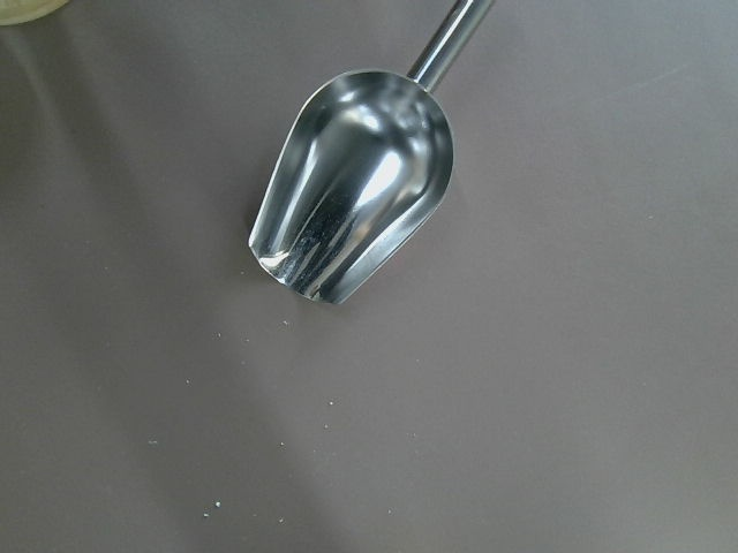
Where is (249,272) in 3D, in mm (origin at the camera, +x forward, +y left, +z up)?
(348, 79, 1)

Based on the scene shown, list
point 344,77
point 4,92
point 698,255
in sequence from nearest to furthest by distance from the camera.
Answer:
point 344,77
point 4,92
point 698,255

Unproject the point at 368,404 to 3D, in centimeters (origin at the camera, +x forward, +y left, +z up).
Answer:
(35.9, 0.1, -8.8)

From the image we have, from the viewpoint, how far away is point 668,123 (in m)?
0.357

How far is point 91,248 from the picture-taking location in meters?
0.341

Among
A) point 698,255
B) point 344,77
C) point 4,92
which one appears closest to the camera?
point 344,77

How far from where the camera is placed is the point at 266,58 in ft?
1.110

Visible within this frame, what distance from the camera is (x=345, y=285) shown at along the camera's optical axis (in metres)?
0.331

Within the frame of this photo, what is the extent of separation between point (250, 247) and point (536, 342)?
0.657ft

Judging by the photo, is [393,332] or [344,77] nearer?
[344,77]

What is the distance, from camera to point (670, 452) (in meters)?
0.374

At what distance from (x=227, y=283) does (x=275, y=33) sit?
162 mm

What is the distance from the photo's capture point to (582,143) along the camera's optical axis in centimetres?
35.5

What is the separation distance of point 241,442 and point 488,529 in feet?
0.592

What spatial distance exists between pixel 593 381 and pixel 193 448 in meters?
0.275

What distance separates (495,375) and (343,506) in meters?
0.137

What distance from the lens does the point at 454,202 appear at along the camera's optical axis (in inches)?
13.87

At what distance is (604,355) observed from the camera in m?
0.366

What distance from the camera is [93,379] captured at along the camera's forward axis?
347 mm

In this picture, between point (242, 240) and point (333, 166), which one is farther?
point (242, 240)

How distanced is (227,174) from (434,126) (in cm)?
13.5

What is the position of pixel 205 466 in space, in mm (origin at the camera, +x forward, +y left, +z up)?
(355, 110, -128)

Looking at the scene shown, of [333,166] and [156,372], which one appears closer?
[333,166]
